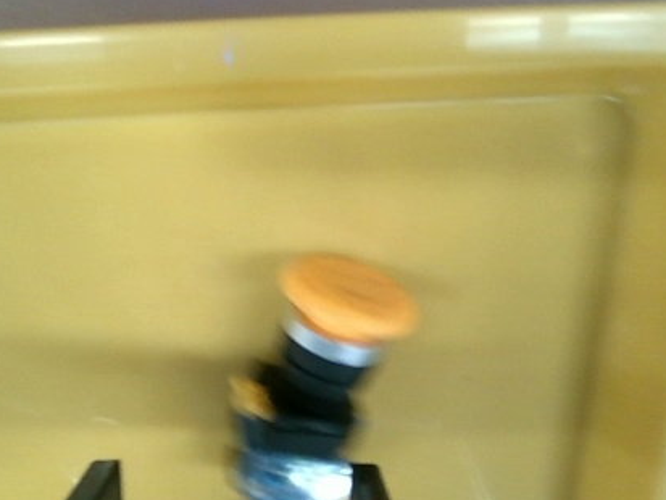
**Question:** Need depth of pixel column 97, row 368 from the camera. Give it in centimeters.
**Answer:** 20 centimeters.

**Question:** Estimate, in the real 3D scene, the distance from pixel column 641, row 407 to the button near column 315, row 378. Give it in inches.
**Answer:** 4 inches.

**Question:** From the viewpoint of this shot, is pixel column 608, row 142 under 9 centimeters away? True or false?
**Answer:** False.

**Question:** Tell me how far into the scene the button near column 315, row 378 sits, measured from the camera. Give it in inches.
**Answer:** 7 inches.

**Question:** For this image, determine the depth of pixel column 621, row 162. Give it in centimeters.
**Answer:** 19 centimeters.

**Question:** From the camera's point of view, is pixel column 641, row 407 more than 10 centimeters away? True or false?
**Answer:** True.

